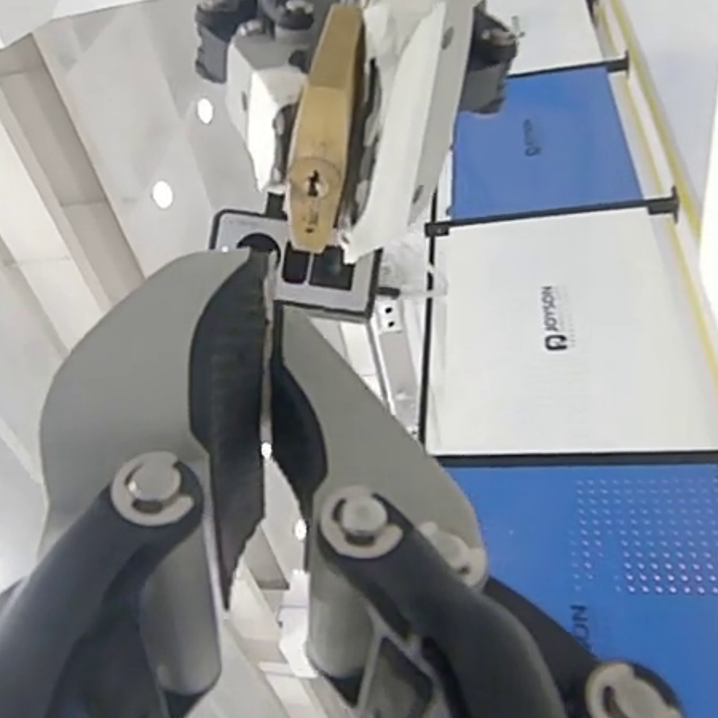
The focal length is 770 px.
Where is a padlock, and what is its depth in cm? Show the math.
Position in the image: (324, 133)
Edge pixels: (305, 250), (343, 4)
Size in pixels = √((343 − 305)² + (250 − 4)²) = 249 px
True size ≈ 5.1 cm
Depth = focal length × true size / size in pixels = 770 × 5.1 / 249 = 15.8 cm
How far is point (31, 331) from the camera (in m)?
4.029
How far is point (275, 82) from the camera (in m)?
0.165
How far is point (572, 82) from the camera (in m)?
4.319
